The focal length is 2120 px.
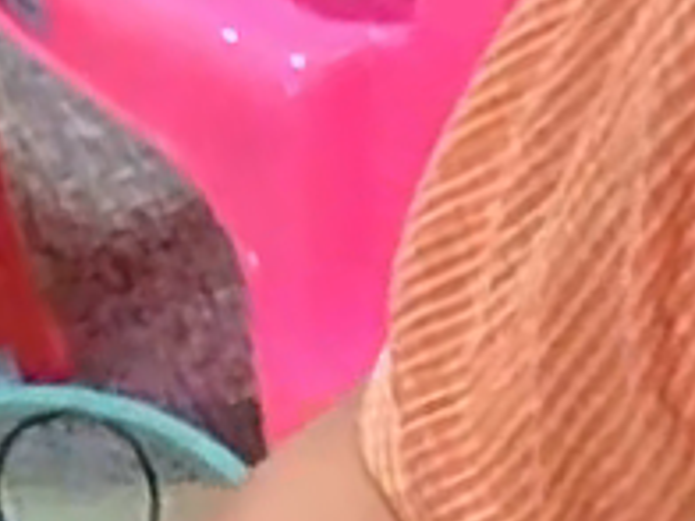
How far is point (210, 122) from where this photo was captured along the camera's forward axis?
104.1 centimetres

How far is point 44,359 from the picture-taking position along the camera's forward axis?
1215mm

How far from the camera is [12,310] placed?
1162 millimetres

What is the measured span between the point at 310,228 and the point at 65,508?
0.670 ft

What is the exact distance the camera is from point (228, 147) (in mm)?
1045

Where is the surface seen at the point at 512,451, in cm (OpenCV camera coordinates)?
(2.9, 3.3, 36.8)

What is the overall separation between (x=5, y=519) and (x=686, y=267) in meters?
0.670

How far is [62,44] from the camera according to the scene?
3.487 ft

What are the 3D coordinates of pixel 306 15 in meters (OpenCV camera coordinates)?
(-0.019, -0.112, 0.975)

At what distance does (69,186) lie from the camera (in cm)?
132.3

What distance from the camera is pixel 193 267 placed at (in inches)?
50.50

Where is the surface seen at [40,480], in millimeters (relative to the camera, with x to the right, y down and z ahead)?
(-137, 98, 940)

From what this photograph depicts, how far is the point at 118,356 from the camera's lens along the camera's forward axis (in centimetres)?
124.7

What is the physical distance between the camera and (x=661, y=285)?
1.022 ft
